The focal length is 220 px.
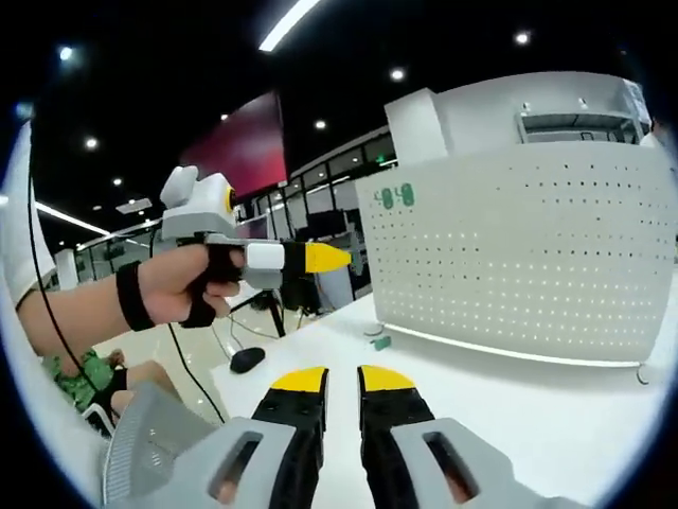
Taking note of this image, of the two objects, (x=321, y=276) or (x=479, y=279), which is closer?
(x=479, y=279)

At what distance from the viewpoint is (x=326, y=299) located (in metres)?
2.66

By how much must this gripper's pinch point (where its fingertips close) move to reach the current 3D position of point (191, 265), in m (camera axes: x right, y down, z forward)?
(-0.137, -0.052, 0.027)

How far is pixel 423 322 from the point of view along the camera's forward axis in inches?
18.36

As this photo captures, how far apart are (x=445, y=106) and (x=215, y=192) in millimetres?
3129

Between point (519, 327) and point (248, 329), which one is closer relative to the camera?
point (519, 327)

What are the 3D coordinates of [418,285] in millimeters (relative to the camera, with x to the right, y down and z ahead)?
(161, 50, 453)

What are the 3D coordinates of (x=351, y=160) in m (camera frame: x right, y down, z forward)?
(0.167, -2.009, 4.125)

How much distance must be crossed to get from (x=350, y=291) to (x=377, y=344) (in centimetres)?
198.5

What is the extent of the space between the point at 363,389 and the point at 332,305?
2602 mm

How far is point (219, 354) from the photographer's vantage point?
6.288ft

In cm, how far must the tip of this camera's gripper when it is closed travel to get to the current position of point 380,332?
43.3

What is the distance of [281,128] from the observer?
22.59 inches

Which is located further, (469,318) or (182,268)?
(469,318)

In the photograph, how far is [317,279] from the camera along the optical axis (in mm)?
2706

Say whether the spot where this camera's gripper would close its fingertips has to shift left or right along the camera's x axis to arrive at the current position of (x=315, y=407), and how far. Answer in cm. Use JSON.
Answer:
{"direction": "left", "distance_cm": 2.1}

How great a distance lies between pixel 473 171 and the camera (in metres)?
0.30

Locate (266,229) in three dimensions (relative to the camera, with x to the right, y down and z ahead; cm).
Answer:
(-27.0, -11.5, 75.6)

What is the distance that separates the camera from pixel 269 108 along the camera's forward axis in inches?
22.26

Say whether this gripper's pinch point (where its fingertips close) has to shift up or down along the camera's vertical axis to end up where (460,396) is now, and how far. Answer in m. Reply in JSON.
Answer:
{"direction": "down", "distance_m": 0.157}

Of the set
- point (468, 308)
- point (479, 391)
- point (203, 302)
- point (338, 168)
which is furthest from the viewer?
point (338, 168)

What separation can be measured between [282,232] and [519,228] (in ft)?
17.48

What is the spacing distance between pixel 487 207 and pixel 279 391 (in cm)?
37.4

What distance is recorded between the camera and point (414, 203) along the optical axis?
1.340 ft

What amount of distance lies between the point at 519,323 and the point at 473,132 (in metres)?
2.73

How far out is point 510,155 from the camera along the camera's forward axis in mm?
245

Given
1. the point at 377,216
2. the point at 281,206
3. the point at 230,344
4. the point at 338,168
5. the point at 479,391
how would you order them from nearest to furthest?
the point at 479,391
the point at 377,216
the point at 230,344
the point at 338,168
the point at 281,206
